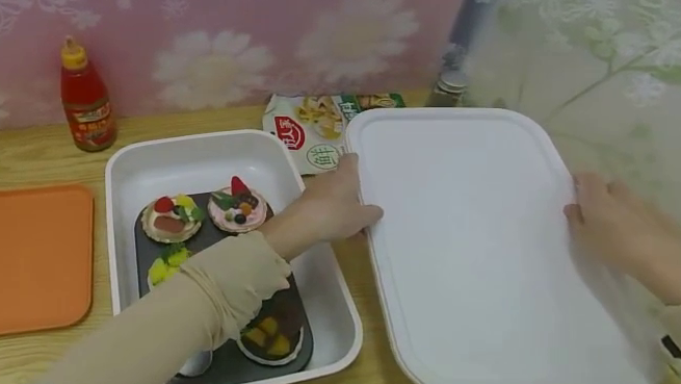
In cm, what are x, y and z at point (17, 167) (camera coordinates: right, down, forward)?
(-47.2, -3.2, 66.0)

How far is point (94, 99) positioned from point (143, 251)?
242 mm

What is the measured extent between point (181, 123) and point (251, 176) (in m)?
0.160

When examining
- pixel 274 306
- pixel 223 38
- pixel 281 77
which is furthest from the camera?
pixel 281 77

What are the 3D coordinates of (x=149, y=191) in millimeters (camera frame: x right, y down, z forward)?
(-259, 3, 662)

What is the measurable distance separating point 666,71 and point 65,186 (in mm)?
732

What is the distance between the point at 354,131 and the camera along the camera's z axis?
642mm

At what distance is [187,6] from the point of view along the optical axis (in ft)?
1.931

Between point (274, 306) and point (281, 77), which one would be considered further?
point (281, 77)

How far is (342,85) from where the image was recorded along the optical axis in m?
0.856

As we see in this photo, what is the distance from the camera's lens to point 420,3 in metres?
0.743

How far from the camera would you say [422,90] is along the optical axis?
936 mm

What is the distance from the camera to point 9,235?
1.764 feet

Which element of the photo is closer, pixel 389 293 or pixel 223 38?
pixel 389 293

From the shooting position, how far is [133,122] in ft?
2.445

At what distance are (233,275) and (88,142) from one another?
434 millimetres

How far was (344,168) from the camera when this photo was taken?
52.8cm

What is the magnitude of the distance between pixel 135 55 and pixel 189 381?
45.2 centimetres

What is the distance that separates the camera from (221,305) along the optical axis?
15.40 inches

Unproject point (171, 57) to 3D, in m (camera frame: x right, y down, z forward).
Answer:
(-0.232, -0.209, 0.663)

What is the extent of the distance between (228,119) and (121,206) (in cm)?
25.4

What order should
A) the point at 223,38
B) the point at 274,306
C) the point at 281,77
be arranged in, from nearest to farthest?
1. the point at 274,306
2. the point at 223,38
3. the point at 281,77
